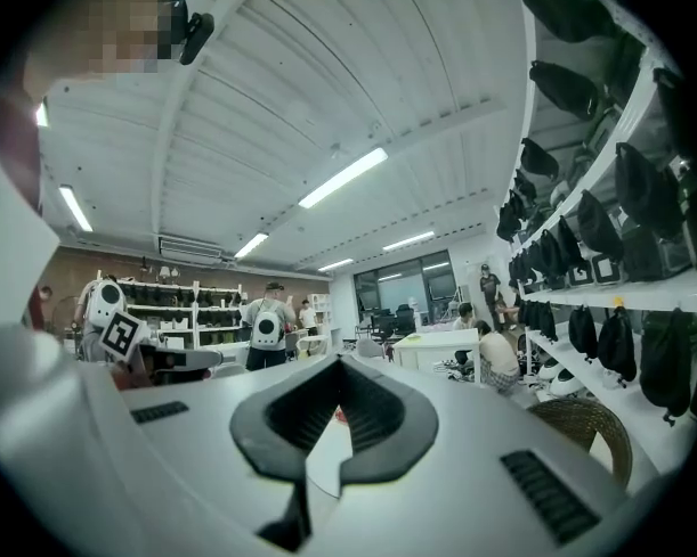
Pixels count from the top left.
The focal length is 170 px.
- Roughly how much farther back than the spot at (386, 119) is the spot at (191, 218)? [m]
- 0.89 m
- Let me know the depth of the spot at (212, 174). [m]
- 1.58 m
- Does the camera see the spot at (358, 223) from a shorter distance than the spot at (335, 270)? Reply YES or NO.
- YES
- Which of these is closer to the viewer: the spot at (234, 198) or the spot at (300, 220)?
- the spot at (234, 198)
